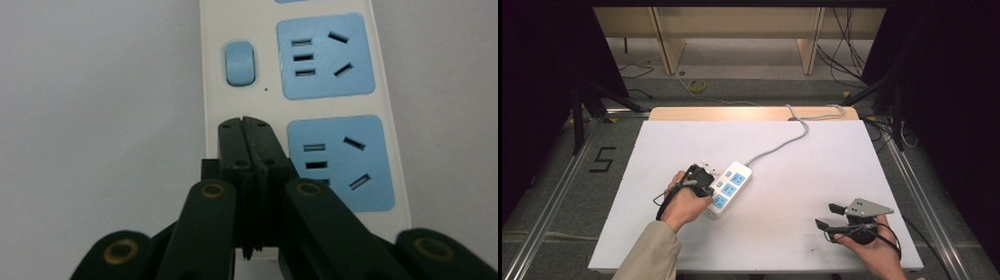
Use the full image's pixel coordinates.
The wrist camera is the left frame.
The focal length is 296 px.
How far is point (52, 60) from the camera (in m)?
0.167
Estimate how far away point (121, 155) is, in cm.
14.9
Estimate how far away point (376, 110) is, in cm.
10.9
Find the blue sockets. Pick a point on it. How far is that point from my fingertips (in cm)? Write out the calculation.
Where the fingertips would meet: pixel (243, 142), depth ≈ 11.4 cm
Blue sockets: pixel (325, 56), depth ≈ 11.6 cm
Ahead = object depth - fingertip depth = 11.6 - 11.4 = 0.2 cm
Right of the fingertips ≈ 3.2 cm
Down from the fingertips ≈ -3.4 cm
Straight-line distance = sqrt(ahead^2 + right^2 + down^2) = sqrt(0.2^2 + 3.2^2 + (-3.4)^2) = 4.7 cm
